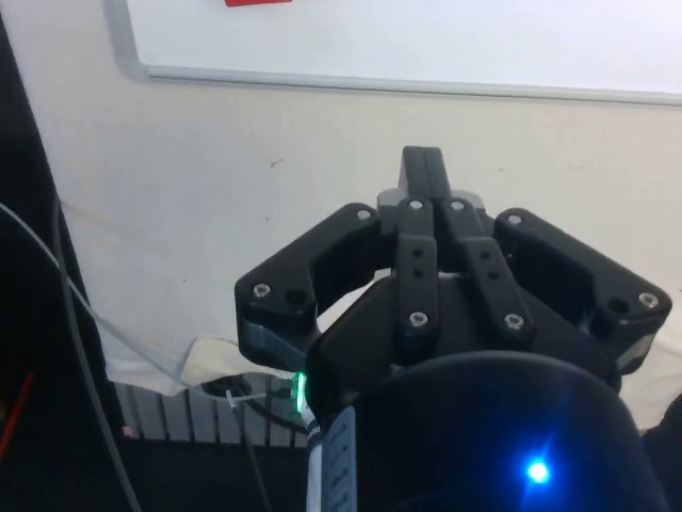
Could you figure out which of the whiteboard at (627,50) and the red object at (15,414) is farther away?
The red object
